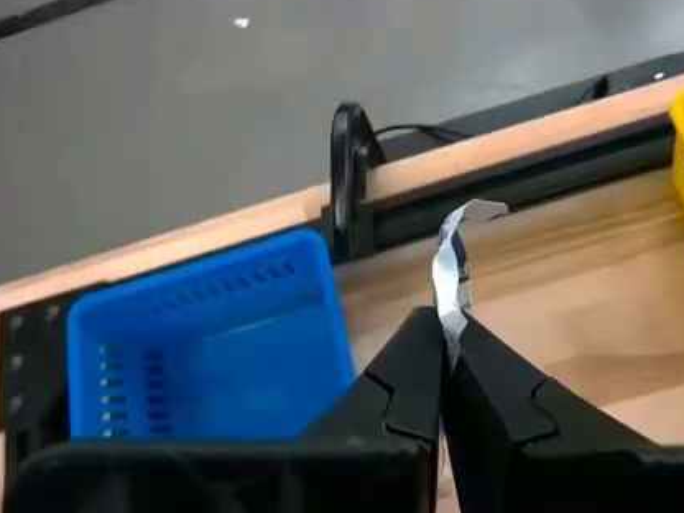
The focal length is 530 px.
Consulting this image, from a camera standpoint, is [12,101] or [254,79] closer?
[254,79]

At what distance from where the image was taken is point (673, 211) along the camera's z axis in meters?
0.234

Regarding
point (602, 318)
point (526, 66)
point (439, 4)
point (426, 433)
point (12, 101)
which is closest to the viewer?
point (426, 433)

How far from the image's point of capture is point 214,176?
1259 mm

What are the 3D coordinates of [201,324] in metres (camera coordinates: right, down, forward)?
(-0.066, 0.032, 0.260)

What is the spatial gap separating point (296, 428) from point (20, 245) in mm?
1344

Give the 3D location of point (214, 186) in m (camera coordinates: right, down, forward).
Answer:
(-0.289, -0.160, 1.250)

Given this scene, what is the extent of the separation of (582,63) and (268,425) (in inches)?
44.30

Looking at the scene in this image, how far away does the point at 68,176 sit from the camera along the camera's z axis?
1.387 m

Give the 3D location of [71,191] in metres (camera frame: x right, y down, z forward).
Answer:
(-0.661, -0.160, 1.367)

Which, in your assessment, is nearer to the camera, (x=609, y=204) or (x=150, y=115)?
(x=609, y=204)

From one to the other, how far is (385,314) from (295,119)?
1.065 metres

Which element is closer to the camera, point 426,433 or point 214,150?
point 426,433

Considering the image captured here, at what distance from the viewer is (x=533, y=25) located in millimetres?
1163

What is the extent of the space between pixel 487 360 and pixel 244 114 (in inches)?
51.11

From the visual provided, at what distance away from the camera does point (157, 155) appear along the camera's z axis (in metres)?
1.330

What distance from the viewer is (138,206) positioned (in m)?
1.293

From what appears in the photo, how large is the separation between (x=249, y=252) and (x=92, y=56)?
5.097 ft

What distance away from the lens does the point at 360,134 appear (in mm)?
262

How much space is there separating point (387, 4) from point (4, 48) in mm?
1139

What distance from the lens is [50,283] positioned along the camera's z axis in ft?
0.984

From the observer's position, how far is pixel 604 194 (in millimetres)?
245

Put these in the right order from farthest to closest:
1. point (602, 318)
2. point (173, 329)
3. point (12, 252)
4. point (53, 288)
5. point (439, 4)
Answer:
1. point (12, 252)
2. point (439, 4)
3. point (53, 288)
4. point (173, 329)
5. point (602, 318)
